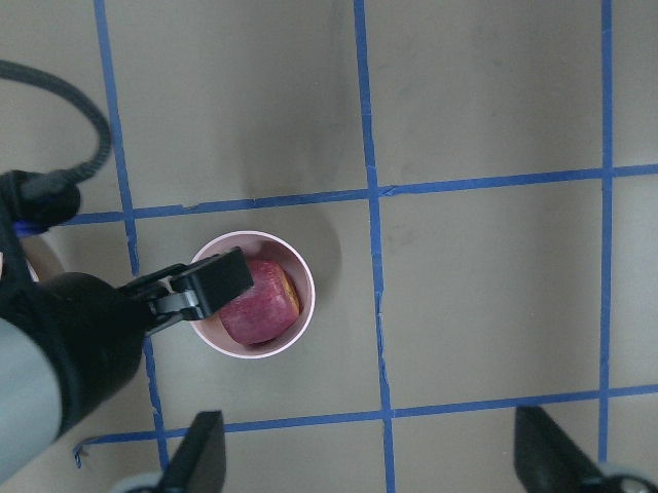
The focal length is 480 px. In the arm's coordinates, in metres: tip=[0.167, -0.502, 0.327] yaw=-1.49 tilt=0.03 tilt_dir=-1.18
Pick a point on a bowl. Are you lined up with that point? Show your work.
Bowl: pixel (259, 245)
Where the gripper would land: (336, 274)
Gap right in the image ~ -0.075 m
Gap up in the image ~ 0.033 m
Image right, in the arm's axes = (cos(yaw), sin(yaw)) = (cos(-1.49), sin(-1.49)) = (0.081, -0.997)
Image up, in the arm's axes = (-sin(yaw), cos(yaw)) = (0.997, 0.081)
Move = gap right * image right + gap up * image up = -0.075 * (0.081, -0.997) + 0.033 * (0.997, 0.081) = (0.027, 0.077) m
Goal = tip + move = (0.167, -0.502) + (0.027, 0.077) = (0.194, -0.425) m
Length of the move = sqrt(0.027**2 + 0.077**2) = 0.082 m
Lined up (within 0.02 m)? 0.082 >= 0.02, so no
